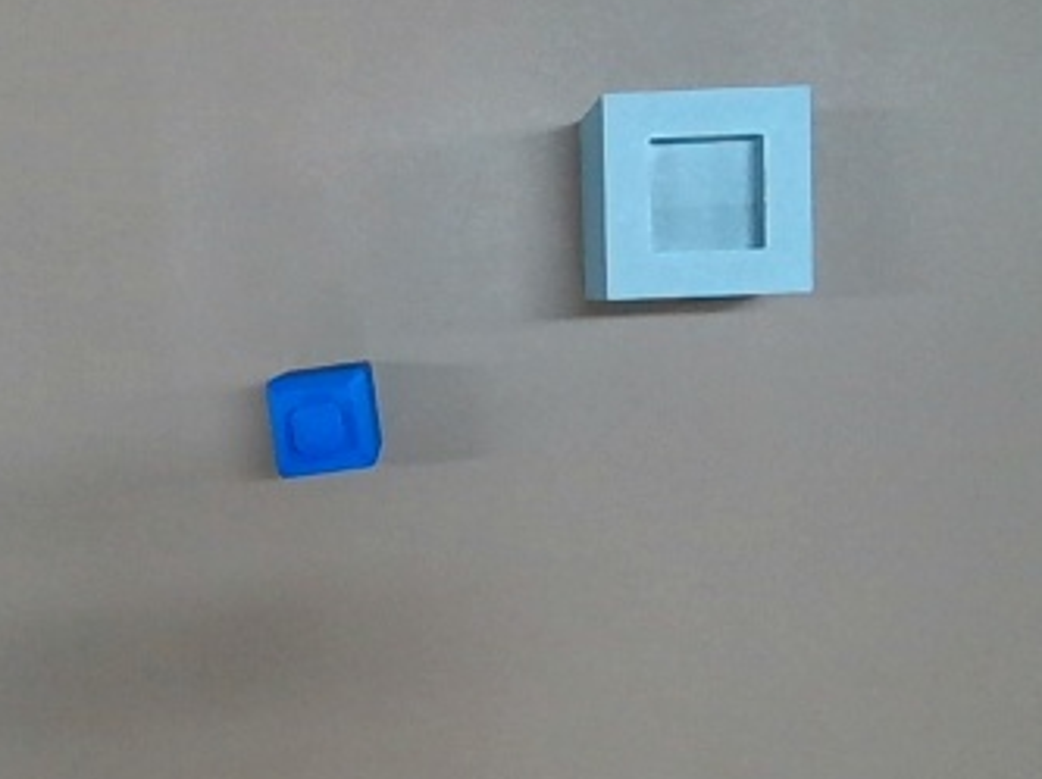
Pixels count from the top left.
(1) Is the small bright-blue block located at (320, 408)'s width under 60 millimetres? (yes/no)
Solution: Yes.
(2) What's the range from the camera to the small bright-blue block located at (320, 408), in mm?
Solution: Approximately 546 millimetres.
